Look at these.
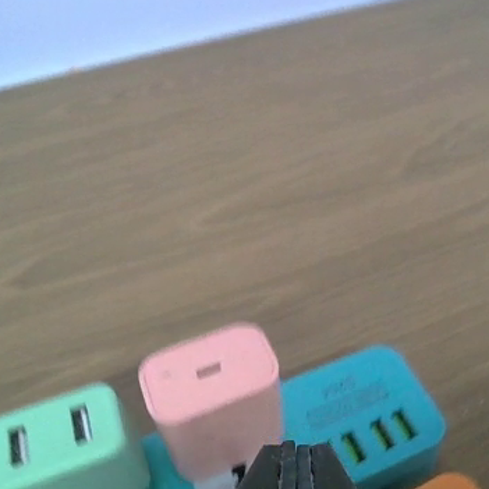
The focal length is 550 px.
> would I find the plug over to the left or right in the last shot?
left
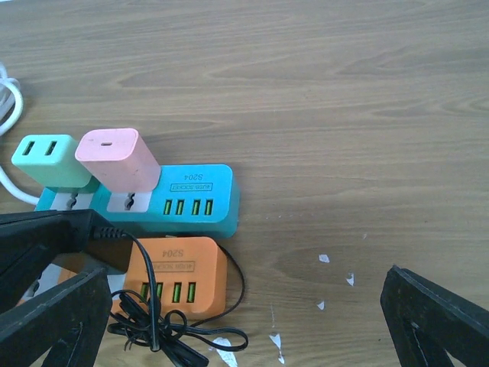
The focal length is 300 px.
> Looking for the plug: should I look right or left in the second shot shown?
left
